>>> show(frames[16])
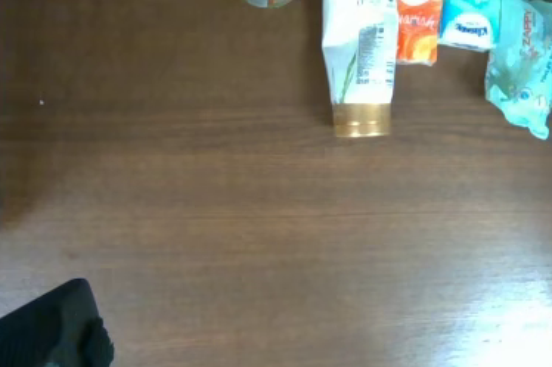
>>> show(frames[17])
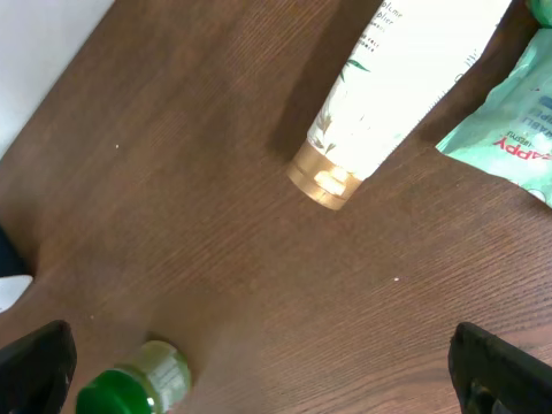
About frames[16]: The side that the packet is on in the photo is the right.
